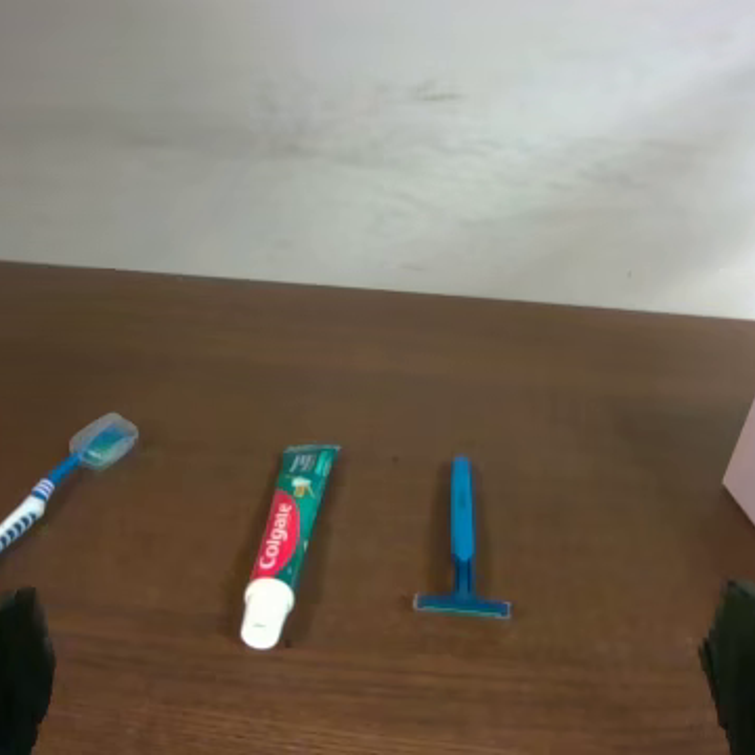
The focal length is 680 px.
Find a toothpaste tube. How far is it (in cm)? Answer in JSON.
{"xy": [307, 460], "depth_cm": 38.0}
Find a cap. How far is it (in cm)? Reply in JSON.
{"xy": [269, 598], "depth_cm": 28.6}
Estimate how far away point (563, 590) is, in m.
0.325
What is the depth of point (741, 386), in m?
0.503
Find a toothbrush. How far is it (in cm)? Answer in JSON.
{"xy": [105, 439], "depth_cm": 39.1}
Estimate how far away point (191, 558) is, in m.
0.331
